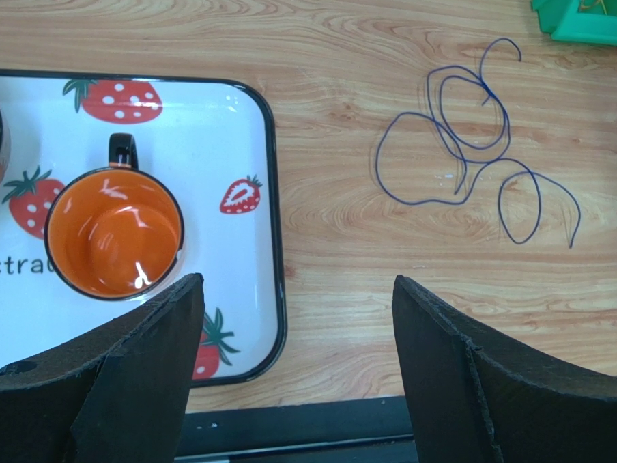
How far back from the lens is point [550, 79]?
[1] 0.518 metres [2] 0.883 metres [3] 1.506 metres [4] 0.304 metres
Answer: 1
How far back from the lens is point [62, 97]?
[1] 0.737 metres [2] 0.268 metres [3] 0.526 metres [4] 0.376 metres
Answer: 4
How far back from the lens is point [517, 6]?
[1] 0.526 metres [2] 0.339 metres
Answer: 1
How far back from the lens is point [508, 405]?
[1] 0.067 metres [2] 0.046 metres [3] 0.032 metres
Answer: 1
